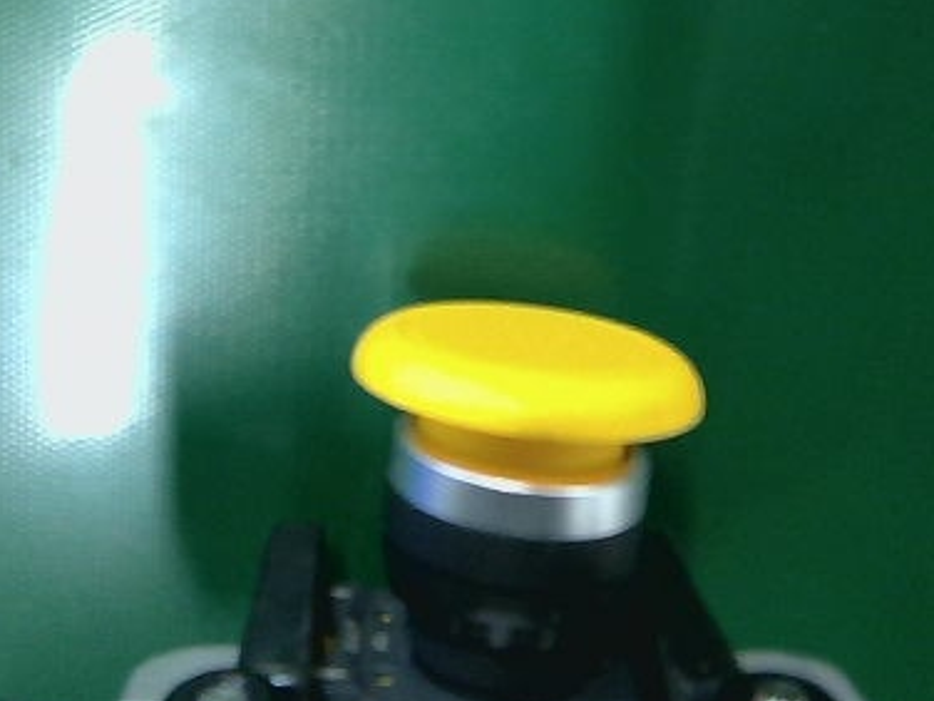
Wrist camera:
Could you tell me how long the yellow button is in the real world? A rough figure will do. Approximately 4 centimetres
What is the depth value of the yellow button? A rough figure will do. Approximately 13 centimetres
